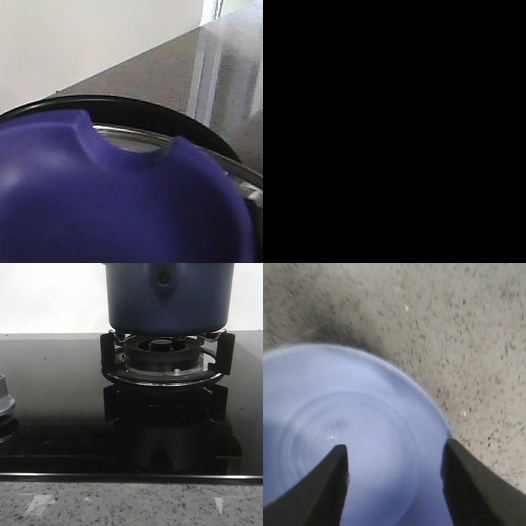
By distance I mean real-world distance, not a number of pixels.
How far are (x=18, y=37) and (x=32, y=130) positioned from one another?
48.1 cm

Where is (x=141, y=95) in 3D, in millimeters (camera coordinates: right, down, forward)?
(13, -46, 686)

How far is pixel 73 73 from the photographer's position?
68.4 centimetres

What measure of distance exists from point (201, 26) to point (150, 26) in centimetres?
15.0

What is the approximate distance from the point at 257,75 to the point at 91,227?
691 millimetres

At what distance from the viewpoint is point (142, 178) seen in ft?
0.38

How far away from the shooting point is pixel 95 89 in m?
0.69

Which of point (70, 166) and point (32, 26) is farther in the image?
point (32, 26)

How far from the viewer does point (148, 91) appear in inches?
27.42

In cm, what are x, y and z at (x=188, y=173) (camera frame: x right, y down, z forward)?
(1.2, 0.8, 11.4)

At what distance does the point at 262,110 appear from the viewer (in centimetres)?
68.8

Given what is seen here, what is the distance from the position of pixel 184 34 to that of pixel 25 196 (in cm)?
78.2

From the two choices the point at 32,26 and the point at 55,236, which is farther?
the point at 32,26

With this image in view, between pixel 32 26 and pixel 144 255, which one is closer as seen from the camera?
pixel 144 255

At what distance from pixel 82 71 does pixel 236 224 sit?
0.61 metres

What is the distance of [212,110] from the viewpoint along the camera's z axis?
67.6 cm

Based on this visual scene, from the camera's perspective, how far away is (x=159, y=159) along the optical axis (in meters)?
0.12

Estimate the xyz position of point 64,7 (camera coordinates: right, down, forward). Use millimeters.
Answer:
(-78, -144, 615)

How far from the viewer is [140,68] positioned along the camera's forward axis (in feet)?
2.45

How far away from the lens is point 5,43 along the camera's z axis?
1.848ft
